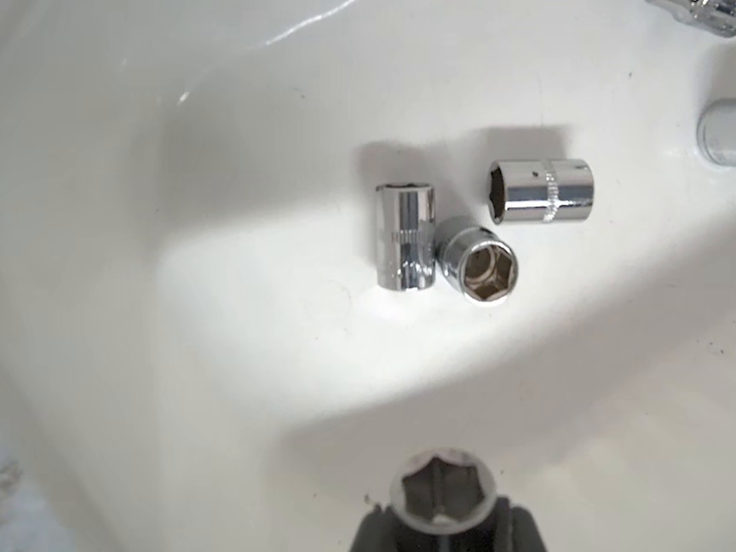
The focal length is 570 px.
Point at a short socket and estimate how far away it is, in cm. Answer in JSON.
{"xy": [539, 188], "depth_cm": 15.1}
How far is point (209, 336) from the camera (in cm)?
14.5
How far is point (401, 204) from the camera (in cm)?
14.4
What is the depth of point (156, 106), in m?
0.133
